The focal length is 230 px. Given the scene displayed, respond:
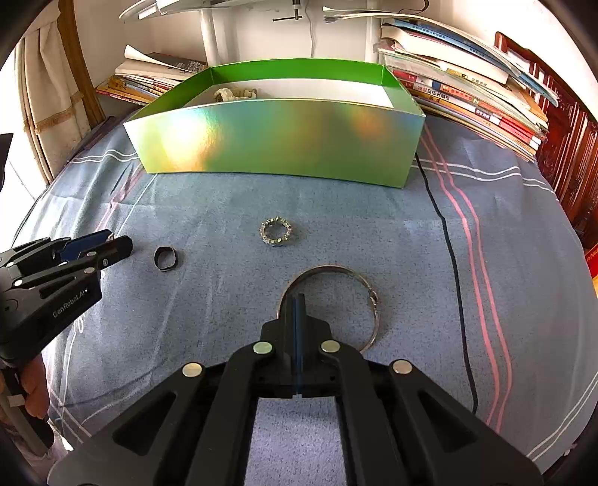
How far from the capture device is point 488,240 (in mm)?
145

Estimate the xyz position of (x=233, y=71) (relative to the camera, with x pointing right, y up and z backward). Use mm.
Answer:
(-97, 265, -275)

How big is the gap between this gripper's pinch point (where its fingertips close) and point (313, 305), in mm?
9

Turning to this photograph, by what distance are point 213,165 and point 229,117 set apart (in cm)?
5.7

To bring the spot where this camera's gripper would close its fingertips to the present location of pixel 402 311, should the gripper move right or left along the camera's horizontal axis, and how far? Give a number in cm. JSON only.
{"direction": "right", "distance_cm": 6.3}

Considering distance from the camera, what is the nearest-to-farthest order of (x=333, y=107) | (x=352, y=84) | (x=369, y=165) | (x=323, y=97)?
(x=333, y=107) → (x=369, y=165) → (x=352, y=84) → (x=323, y=97)

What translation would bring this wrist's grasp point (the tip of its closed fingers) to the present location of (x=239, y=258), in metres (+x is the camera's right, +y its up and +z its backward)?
(-0.039, 0.026, -0.023)

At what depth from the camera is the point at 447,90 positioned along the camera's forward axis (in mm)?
211

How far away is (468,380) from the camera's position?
0.299 feet

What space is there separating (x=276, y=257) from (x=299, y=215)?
3.9 cm

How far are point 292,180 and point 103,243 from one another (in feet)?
0.538

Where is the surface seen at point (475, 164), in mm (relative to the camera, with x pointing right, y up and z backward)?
(218, 95, -205)

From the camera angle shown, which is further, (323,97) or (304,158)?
(323,97)

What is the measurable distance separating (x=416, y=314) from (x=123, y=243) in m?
0.216

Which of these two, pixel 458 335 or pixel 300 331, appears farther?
pixel 458 335

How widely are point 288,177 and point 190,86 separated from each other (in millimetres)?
221

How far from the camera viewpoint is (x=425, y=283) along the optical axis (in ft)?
0.436

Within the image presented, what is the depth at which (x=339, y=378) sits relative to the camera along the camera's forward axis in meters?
0.065

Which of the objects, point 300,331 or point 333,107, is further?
point 333,107

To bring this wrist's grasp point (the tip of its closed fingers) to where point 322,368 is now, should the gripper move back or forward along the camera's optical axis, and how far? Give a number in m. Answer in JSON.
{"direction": "back", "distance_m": 0.056}

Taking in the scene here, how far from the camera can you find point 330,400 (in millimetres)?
100

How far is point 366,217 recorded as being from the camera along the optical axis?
168mm

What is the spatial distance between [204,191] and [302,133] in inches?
3.96

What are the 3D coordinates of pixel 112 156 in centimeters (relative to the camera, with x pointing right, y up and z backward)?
(-28.8, 13.7, -25.7)

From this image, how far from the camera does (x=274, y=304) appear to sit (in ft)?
0.434

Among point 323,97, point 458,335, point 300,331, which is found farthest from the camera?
point 323,97

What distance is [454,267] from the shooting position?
13.6 cm
